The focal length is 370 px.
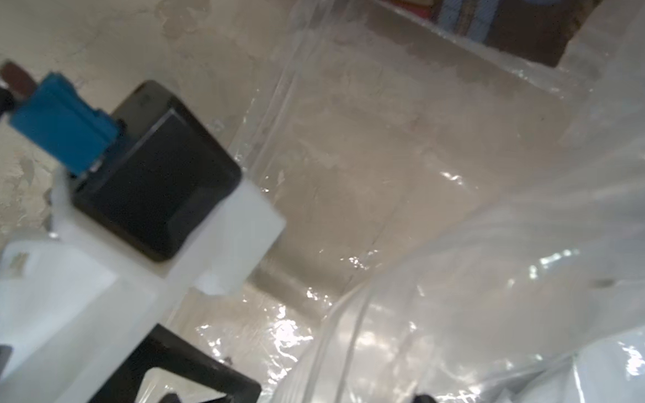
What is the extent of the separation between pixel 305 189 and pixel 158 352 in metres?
0.116

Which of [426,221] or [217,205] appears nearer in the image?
[217,205]

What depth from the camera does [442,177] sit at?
0.203 metres

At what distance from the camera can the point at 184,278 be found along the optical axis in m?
0.087

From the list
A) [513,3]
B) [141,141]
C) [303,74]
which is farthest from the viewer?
[303,74]

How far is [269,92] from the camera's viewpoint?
0.222 metres

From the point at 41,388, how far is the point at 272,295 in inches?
6.05

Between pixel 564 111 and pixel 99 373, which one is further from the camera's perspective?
pixel 564 111

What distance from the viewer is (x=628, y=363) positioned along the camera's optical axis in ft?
0.594

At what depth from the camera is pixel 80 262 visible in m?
0.089

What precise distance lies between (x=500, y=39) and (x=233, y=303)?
19.8 centimetres

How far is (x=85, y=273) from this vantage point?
0.295ft

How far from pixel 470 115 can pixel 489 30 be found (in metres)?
0.051

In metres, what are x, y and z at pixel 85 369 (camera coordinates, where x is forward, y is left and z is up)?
(0.084, 0.057, -0.037)

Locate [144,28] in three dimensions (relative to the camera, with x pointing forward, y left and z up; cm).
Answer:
(23.7, 11.7, 10.5)

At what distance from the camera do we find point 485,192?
0.199 m

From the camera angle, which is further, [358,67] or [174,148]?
[358,67]

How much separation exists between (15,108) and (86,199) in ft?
0.069

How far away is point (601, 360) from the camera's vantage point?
18.4 centimetres

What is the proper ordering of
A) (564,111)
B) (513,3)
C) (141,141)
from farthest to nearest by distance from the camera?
(564,111) → (513,3) → (141,141)

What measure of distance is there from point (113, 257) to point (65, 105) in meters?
0.031

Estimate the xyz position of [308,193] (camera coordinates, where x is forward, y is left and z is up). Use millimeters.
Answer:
(221, 9, 4)

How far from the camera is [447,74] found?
0.198 meters
